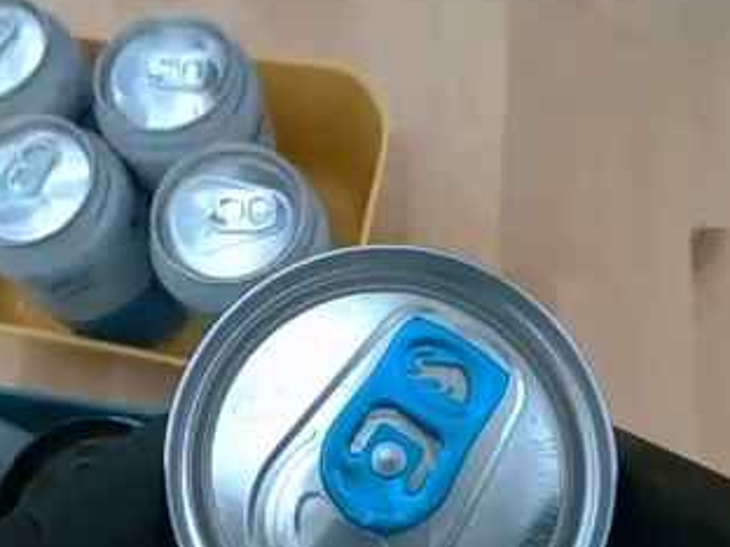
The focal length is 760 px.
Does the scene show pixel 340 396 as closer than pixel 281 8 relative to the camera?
Yes

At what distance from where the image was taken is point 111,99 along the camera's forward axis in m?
0.288

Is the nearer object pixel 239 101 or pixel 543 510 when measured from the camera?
pixel 543 510

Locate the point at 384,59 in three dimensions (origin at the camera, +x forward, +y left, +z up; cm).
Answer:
(43.9, -1.0, 12.1)

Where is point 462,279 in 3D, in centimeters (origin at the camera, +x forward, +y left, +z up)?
(9.5, -1.2, -0.1)

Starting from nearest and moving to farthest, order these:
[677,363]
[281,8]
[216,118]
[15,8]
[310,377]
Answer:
[310,377] → [216,118] → [15,8] → [677,363] → [281,8]

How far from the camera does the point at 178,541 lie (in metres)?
0.083

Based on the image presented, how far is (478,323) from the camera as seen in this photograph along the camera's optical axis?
0.308 ft

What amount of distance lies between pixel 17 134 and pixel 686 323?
308 mm

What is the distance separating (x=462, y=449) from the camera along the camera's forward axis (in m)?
0.087

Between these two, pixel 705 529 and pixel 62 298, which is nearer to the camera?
pixel 705 529

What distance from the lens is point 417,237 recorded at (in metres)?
0.394

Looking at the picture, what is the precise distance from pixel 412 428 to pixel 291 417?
1.4 cm

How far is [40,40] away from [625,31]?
0.309 meters

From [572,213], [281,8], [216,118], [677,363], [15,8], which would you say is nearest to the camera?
[216,118]

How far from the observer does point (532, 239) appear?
1.281 ft

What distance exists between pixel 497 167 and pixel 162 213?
0.660ft

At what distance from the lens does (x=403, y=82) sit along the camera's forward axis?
17.00 inches

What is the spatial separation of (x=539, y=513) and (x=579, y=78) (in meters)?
0.378

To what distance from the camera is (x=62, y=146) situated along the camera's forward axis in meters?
0.282

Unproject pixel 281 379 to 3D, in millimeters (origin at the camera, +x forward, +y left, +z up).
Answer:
(91, 10, -13)

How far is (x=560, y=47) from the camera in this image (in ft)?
1.428

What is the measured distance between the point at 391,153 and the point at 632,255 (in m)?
0.134
